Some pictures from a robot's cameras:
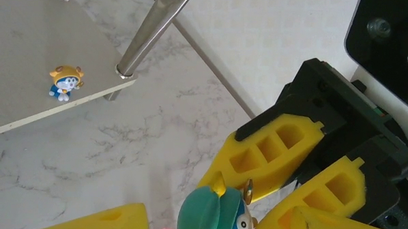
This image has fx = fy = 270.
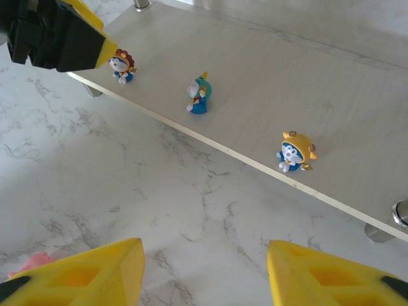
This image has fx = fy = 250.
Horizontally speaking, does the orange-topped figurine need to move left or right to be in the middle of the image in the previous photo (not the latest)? right
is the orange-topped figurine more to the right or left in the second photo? right
